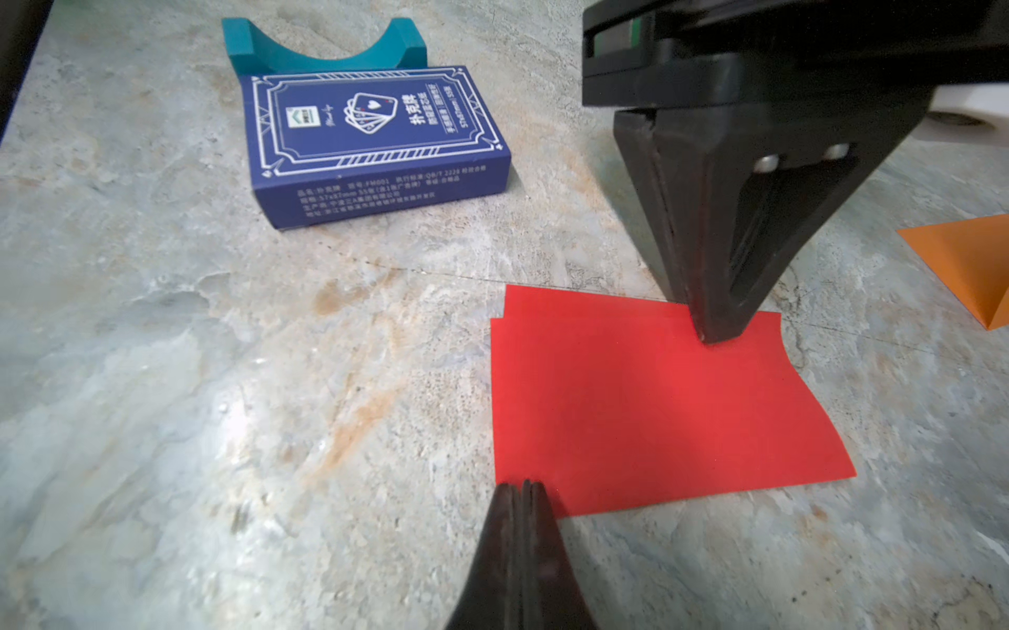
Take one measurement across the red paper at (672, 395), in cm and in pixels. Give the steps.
Physical size ≈ 6.5 cm
Edge pixels: (669, 303), (676, 499)
Size in the image = √((676 − 669)² + (499 − 303)²) = 196 px
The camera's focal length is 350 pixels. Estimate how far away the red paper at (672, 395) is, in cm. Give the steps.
Depth = focal length × physical size ÷ size in the image = 350 × 6.5 ÷ 196 = 11.6 cm
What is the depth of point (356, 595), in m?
0.085
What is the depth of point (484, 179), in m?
0.146
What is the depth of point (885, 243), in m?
0.190
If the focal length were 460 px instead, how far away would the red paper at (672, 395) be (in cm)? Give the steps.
Depth = focal length × physical size ÷ size in the image = 460 × 6.5 ÷ 196 = 15.3 cm
